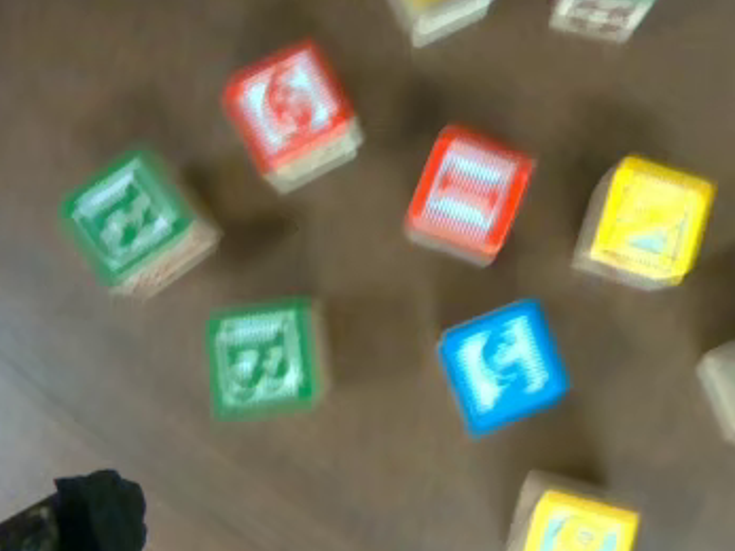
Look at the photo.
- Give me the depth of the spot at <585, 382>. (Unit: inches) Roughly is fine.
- Roughly 9 inches
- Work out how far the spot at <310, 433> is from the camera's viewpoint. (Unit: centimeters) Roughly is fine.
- Roughly 24 centimeters
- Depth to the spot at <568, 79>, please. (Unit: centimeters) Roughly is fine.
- Roughly 24 centimeters
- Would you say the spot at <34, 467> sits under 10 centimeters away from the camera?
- No
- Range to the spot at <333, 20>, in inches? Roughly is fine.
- Roughly 10 inches
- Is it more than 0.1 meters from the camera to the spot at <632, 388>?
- Yes
